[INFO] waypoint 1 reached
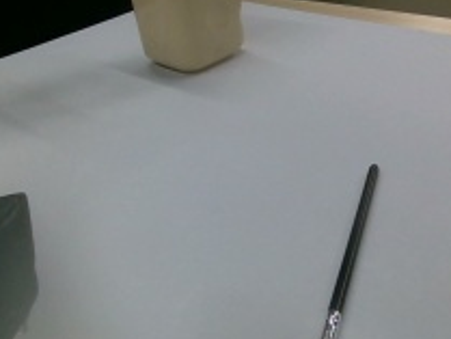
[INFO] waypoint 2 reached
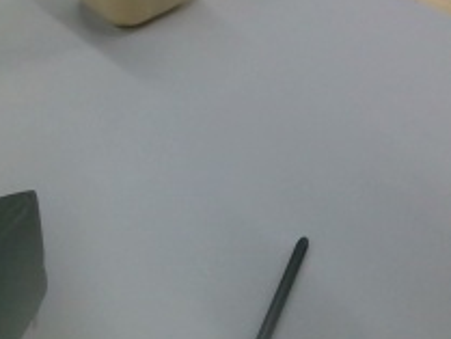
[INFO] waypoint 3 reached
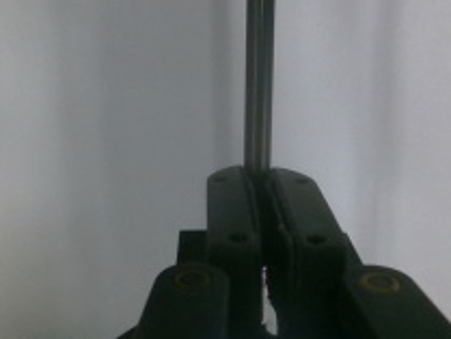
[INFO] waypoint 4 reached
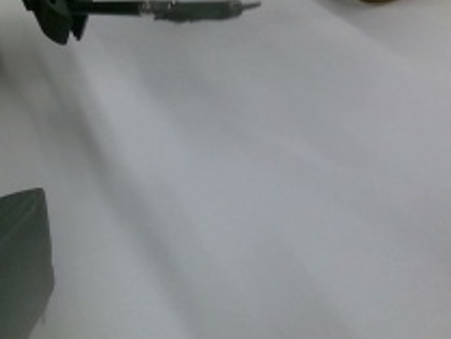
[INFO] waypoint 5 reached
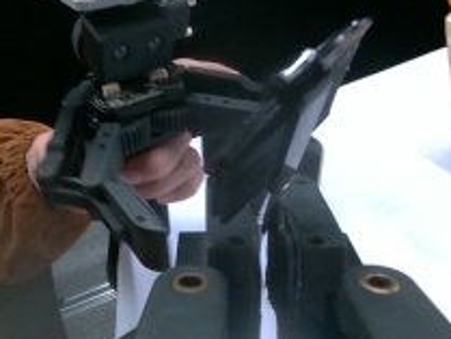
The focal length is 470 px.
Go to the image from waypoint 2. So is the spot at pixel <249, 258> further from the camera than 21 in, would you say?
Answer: No.
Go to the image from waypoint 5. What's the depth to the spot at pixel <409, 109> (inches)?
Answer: 18.5
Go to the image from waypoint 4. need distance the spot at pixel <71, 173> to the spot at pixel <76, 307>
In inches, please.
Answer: 3.5
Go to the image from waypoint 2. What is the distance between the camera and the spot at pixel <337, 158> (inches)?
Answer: 10.5
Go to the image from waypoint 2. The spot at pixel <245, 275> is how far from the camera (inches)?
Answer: 8.7
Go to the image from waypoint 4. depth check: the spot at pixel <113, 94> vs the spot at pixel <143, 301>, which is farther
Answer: spot at pixel <113, 94>
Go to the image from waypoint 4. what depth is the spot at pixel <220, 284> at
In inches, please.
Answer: 8.1
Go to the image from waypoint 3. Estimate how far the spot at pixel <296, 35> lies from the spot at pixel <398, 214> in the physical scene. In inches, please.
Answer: 2.7
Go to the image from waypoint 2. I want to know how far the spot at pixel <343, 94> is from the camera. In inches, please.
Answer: 11.8
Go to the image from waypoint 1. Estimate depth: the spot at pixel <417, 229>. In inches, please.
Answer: 9.3
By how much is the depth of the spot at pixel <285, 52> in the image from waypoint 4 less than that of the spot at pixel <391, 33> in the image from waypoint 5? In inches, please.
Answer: 24.0
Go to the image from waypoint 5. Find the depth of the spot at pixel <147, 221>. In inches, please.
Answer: 6.9
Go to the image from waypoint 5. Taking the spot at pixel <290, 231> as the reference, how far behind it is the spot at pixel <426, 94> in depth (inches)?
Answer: 15.8
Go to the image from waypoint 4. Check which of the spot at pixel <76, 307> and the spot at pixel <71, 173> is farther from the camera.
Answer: spot at pixel <71, 173>
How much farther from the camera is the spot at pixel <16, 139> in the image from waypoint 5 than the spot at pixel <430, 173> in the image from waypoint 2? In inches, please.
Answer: 3.3
